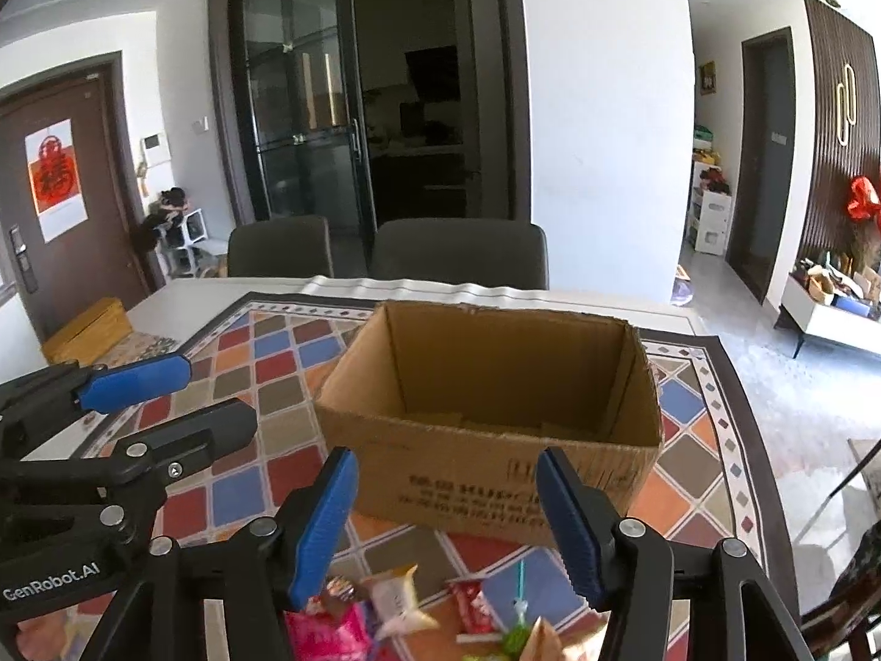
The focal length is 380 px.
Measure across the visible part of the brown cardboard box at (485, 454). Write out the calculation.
Actual span: about 19.4 cm
Endpoints: (480, 534), (496, 310)
Span in pixels = sqrt((496 - 480)^2 + (534 - 310)^2) = 225 px
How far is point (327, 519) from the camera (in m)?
0.088
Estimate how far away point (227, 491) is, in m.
0.350
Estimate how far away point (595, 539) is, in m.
0.067
